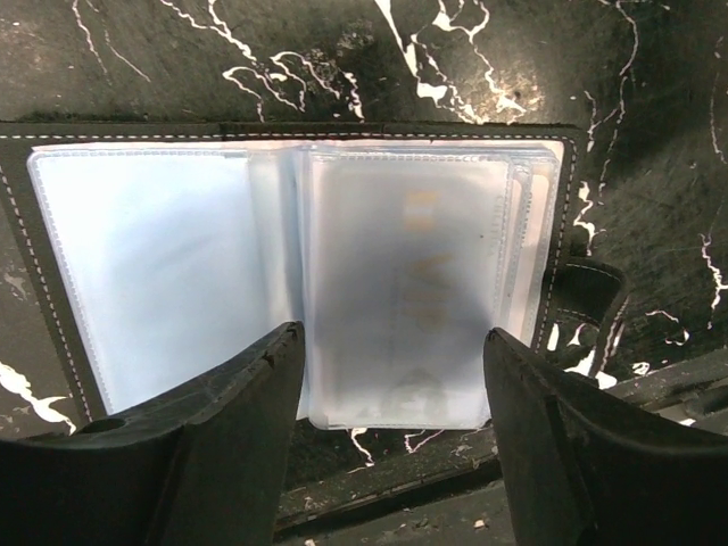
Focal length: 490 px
To put the black card holder at pixel (33, 216) at the image centre by turning the camera, should the camera turn right or left?
Left.
Which side of the image centre has room free of the black card holder at pixel (33, 216), right or left?
Right.
